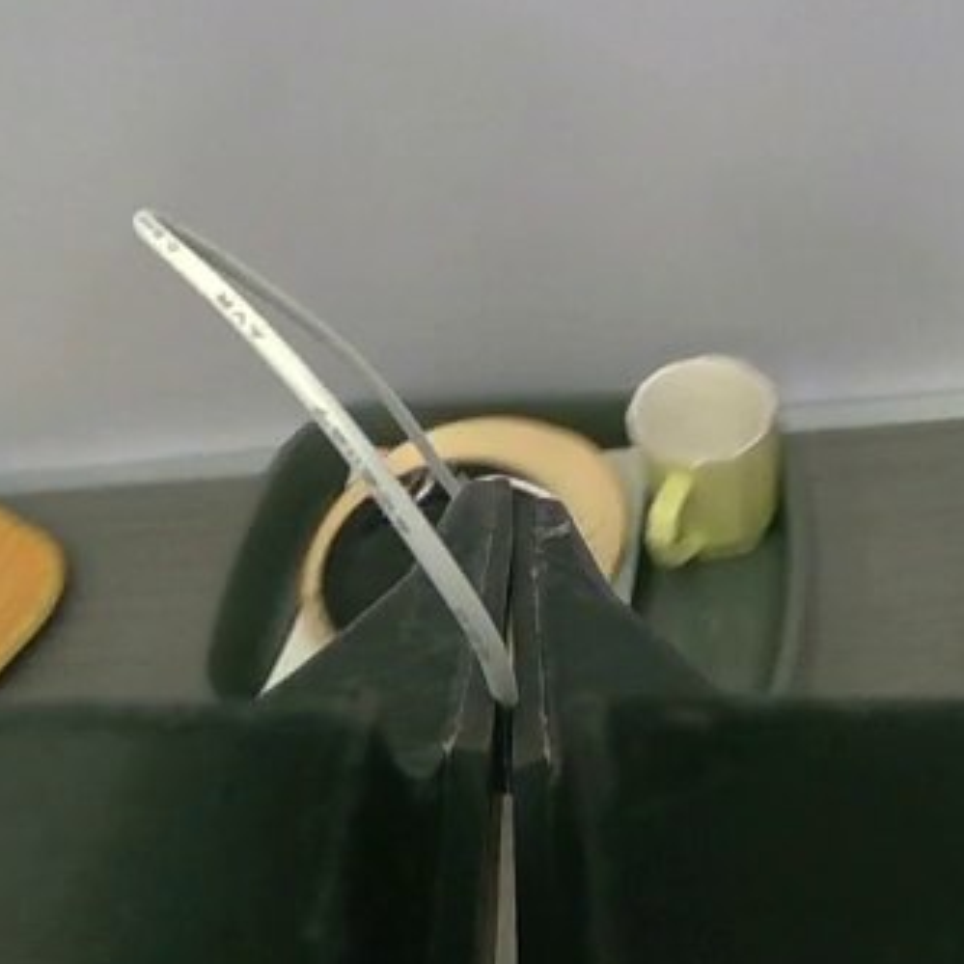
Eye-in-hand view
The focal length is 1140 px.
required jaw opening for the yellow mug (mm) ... 75
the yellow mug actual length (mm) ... 122
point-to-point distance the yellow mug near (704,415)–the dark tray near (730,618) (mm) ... 123
